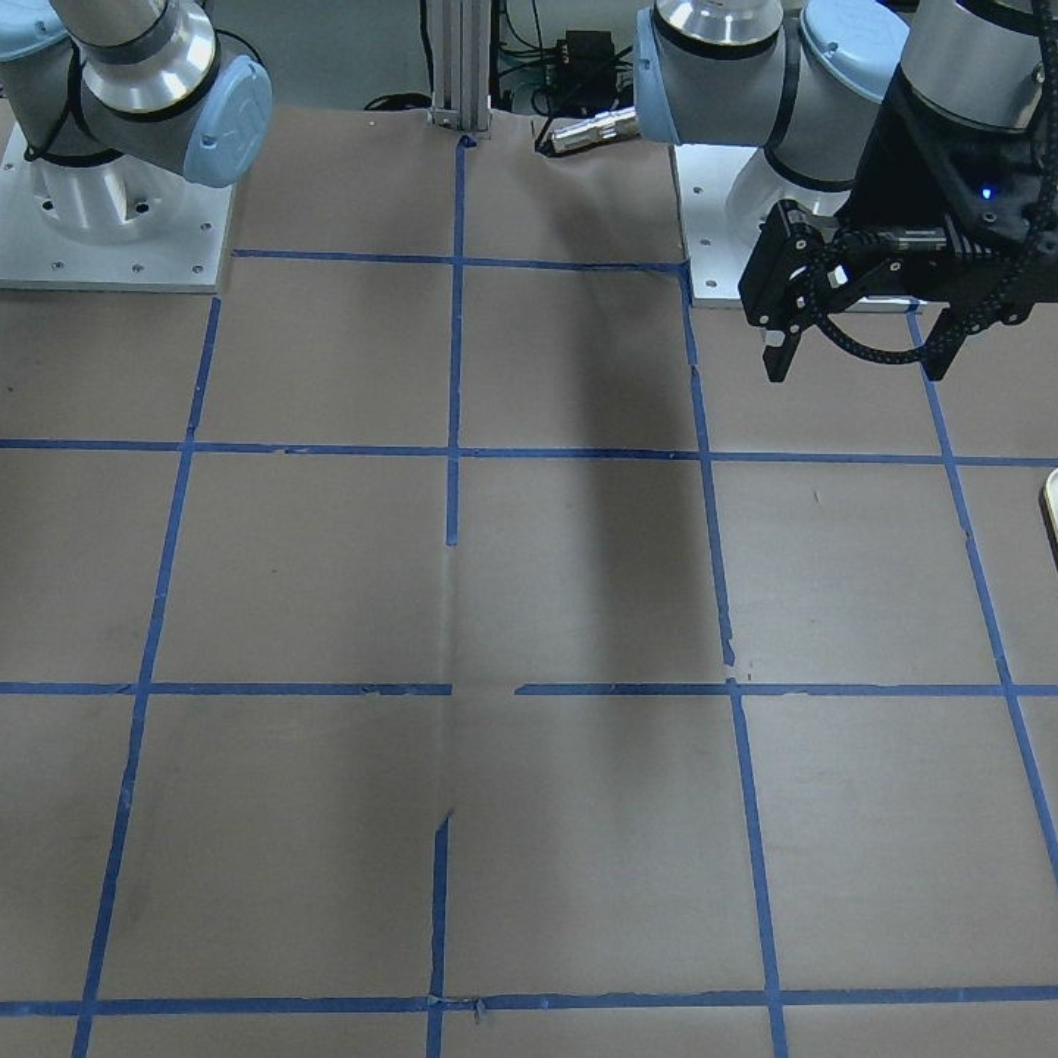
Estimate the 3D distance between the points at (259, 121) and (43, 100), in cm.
19.1
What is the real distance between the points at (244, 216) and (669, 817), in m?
0.766
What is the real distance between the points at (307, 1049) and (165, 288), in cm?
73.0
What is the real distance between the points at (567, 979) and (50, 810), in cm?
41.6
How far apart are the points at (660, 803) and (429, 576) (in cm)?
27.6
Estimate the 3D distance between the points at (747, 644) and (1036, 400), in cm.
42.6
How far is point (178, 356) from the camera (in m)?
1.013
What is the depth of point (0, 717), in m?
0.827
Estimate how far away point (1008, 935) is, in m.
0.774
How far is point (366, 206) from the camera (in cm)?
113.3
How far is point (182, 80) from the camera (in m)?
0.843
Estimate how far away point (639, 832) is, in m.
0.801
